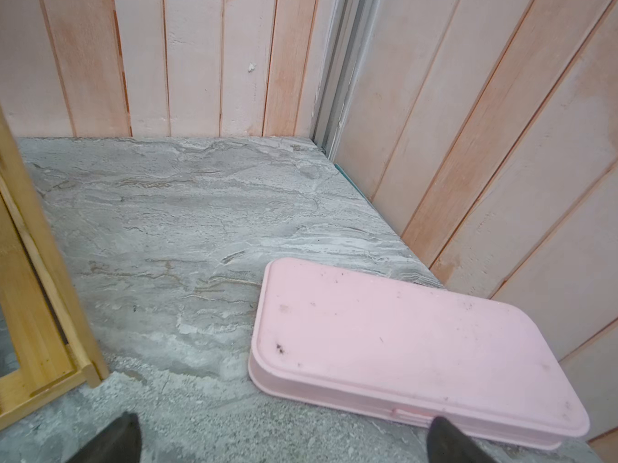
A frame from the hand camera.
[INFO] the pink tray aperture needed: 9.4 centimetres
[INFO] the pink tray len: 20.5 centimetres
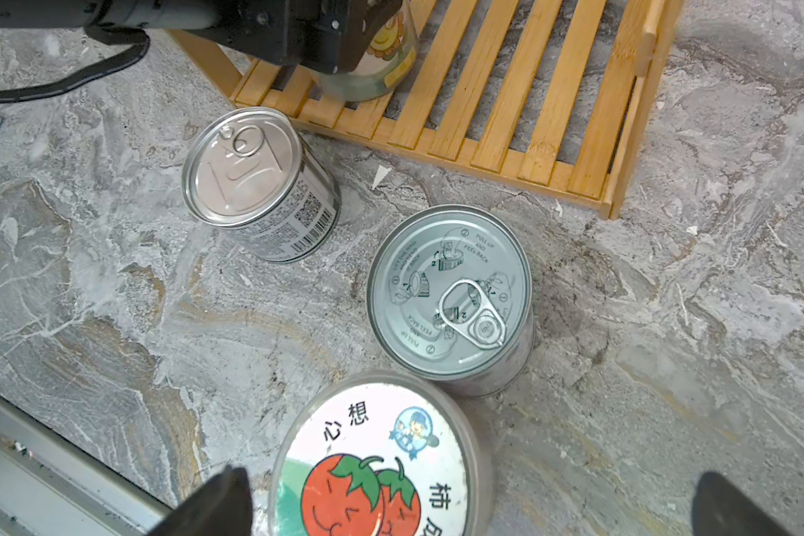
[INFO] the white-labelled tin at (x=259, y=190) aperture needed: 6.7 centimetres
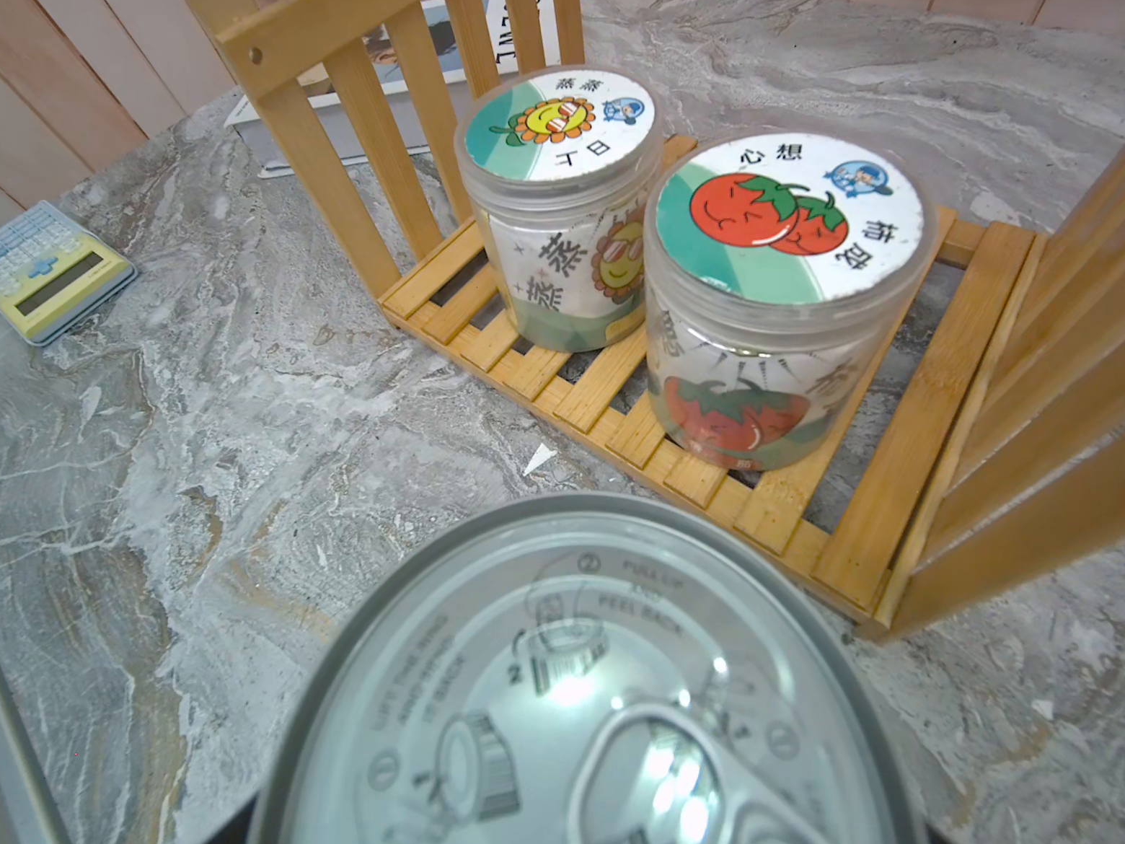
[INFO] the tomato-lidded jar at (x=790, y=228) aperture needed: 8.0 centimetres
